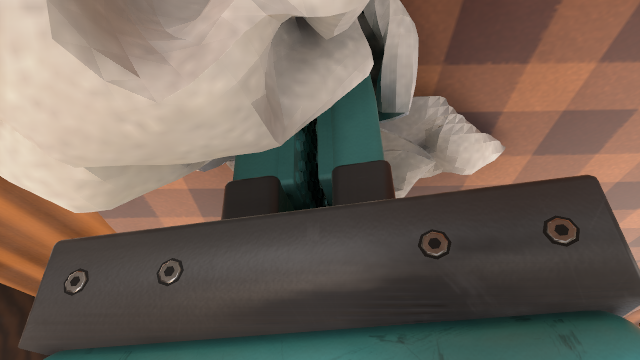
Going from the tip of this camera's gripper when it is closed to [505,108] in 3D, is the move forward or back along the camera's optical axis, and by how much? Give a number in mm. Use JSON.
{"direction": "forward", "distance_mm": 24}

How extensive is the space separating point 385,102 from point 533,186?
0.051 m

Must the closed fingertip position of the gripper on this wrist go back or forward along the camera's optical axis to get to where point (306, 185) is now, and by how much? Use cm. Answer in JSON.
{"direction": "back", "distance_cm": 3.1}

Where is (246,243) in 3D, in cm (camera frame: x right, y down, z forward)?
(-1.2, 1.1, 7.0)

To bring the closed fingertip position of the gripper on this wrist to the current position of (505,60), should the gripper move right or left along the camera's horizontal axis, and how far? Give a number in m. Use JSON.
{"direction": "right", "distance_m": 0.059}

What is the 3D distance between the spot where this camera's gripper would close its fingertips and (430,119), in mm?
42

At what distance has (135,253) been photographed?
0.073 meters

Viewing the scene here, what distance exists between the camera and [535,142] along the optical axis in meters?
0.168

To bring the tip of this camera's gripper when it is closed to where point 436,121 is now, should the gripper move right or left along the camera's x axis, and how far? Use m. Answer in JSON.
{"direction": "right", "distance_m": 0.039}

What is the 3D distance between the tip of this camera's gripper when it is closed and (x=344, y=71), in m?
0.054

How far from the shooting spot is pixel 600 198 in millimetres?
61

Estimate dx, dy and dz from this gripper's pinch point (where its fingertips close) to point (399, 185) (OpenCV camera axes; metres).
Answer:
(0.029, 0.035, 0.025)

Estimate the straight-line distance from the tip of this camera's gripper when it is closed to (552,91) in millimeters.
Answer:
82

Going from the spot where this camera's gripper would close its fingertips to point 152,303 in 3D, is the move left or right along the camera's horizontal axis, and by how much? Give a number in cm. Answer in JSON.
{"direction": "left", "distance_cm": 2.7}

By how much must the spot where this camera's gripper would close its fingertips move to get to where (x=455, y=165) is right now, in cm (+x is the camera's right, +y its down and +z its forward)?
(4.7, 2.8, 1.9)

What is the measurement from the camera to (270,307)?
6.3 cm

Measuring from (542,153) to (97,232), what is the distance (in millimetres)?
223

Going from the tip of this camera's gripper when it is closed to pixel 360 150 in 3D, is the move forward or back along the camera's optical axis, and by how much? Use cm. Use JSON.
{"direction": "back", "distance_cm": 4.4}

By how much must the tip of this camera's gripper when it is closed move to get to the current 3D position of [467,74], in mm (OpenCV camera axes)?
(48, -1, 10)
